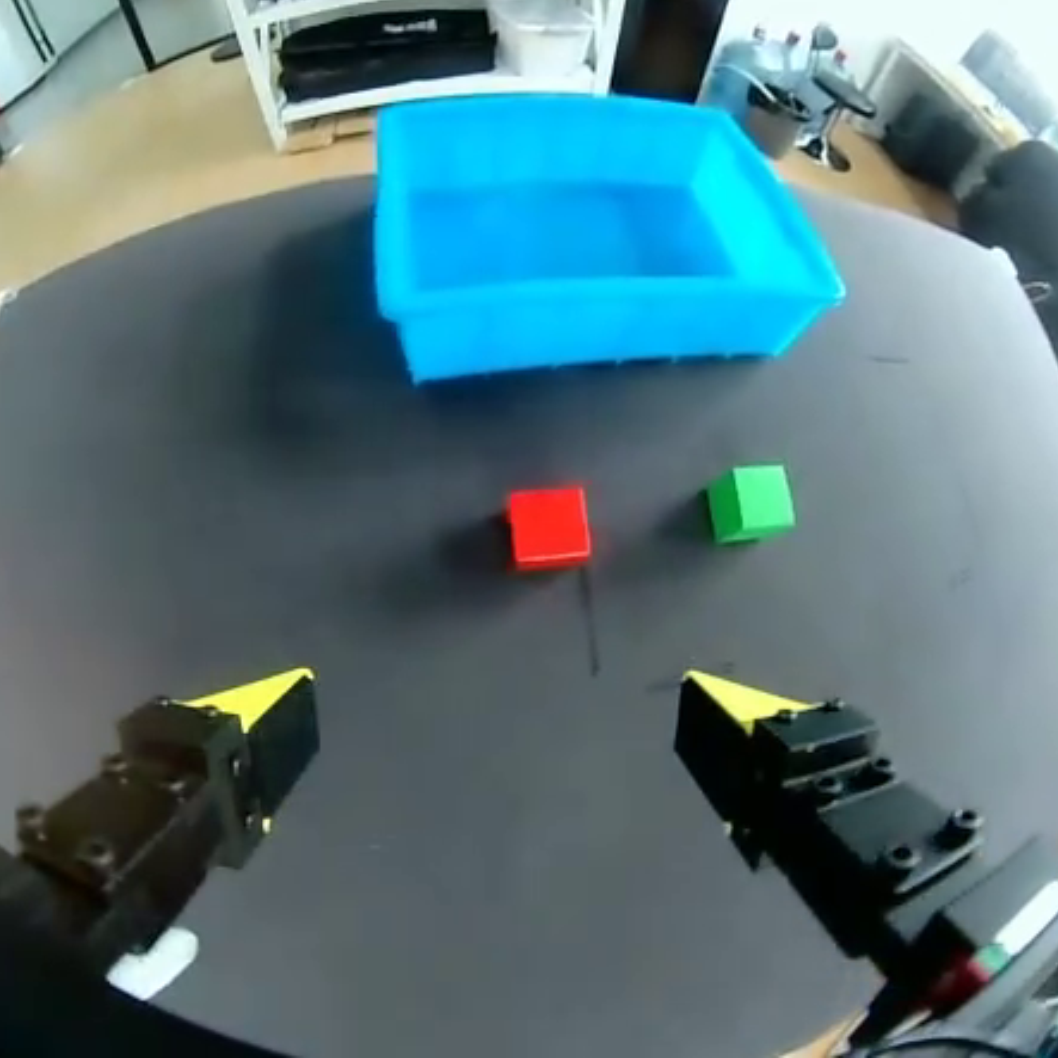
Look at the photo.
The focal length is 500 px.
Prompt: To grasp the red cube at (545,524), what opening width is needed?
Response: For the red cube at (545,524), the width is 3.2cm.

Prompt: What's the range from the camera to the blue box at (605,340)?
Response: The blue box at (605,340) appears at a camera distance of 23.0cm.

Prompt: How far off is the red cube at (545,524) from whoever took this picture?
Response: The z-distance from the camera to the red cube at (545,524) is 20.2cm.

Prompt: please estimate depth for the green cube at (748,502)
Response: In this image, the depth of the green cube at (748,502) is roughly 20.4cm.

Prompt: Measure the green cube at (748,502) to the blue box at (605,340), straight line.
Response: The real-world distance between the green cube at (748,502) and the blue box at (605,340) is approximately 10.2cm.

